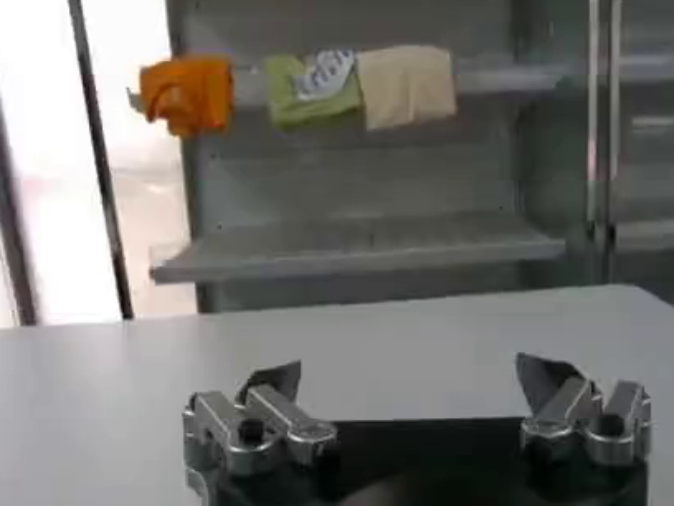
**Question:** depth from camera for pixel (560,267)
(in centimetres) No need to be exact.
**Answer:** 120 cm

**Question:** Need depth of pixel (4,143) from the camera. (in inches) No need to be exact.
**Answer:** 73 in

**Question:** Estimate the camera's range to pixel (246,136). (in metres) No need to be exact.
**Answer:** 1.53 m

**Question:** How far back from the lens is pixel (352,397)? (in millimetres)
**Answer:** 433 mm

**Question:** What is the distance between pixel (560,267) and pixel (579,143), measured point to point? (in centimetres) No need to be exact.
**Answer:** 29 cm

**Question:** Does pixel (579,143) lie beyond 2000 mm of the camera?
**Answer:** No

